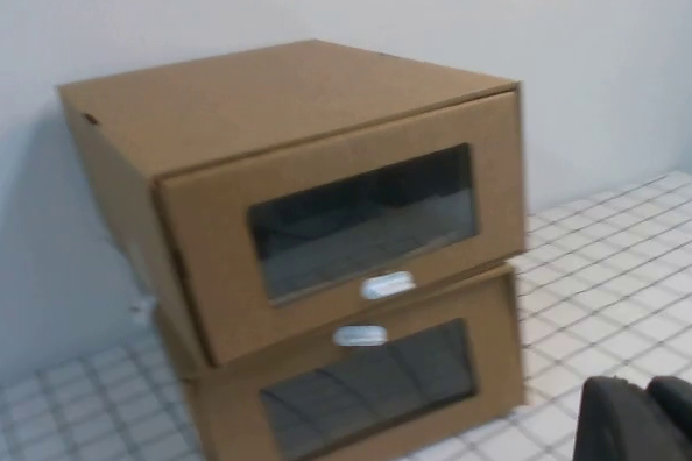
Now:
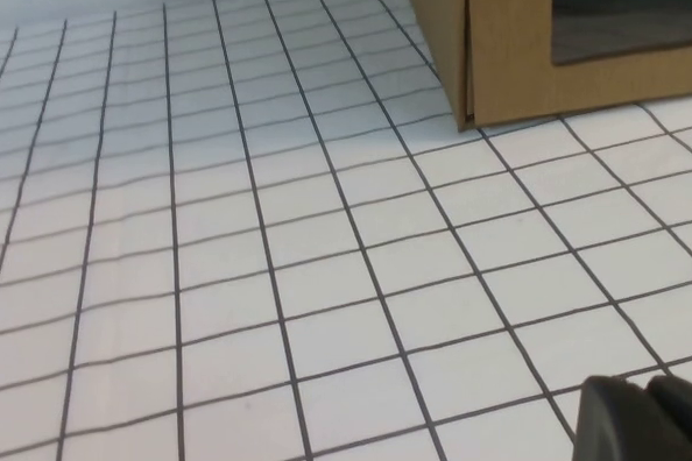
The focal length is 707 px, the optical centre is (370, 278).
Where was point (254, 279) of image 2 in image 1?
out of view
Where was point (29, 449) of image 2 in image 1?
out of view
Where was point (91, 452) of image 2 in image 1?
out of view
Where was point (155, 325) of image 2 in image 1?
out of view
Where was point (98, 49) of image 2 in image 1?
out of view
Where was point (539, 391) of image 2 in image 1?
out of view
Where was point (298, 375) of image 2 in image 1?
out of view
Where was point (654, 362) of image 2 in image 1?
out of view
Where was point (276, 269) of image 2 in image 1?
out of view
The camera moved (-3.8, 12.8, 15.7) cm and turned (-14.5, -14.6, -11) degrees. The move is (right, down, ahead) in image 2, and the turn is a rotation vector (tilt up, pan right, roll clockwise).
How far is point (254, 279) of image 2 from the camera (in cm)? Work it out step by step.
In image 1: out of view, so can't triangulate
Estimated depth ≈ 35.7 cm
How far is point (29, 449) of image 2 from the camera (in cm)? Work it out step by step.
In image 1: out of view, so can't triangulate
Estimated depth ≈ 29.2 cm
